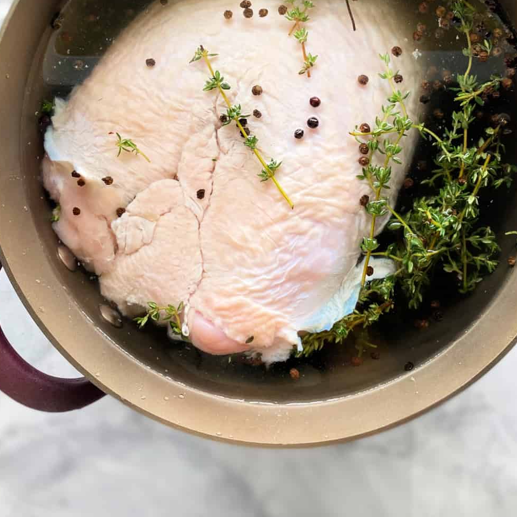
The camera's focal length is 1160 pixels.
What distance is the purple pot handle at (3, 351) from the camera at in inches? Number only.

20.4

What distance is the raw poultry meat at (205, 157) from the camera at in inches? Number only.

20.6

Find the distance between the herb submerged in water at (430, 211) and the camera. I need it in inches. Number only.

20.1

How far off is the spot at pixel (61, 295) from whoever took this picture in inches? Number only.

21.1

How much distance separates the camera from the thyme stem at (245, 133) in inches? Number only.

20.2

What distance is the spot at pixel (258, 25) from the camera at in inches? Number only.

20.9

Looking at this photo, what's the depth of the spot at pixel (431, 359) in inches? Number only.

21.0

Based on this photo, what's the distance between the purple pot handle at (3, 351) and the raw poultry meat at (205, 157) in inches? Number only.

4.9

